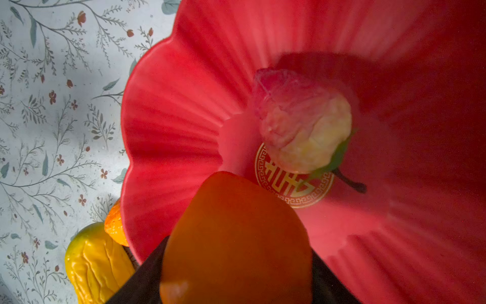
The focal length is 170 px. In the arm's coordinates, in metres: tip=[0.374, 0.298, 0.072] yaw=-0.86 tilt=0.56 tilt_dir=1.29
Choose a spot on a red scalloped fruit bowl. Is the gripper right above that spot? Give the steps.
Red scalloped fruit bowl: at (399, 240)
Spot straight below the gripper: (254, 209)
Gap right in the image ≈ 0.098 m
Gap up in the image ≈ -0.007 m
Image right, in the arm's axes = (cos(yaw), sin(yaw)) = (cos(-0.86), sin(-0.86)) = (0.652, -0.758)
Image up, in the arm's axes = (-sin(yaw), cos(yaw)) = (0.758, 0.652)
Move = gap right × image right + gap up × image up = 0.098 × (0.652, -0.758) + (-0.007) × (0.758, 0.652) = (0.059, -0.079) m
Target = tip + move = (0.374, 0.298) + (0.059, -0.079) = (0.433, 0.219) m
Length of the move = √(0.059² + (-0.079)²) = 0.099 m
Lined up (within 0.02 m)? 0.099 ≥ 0.02, so no
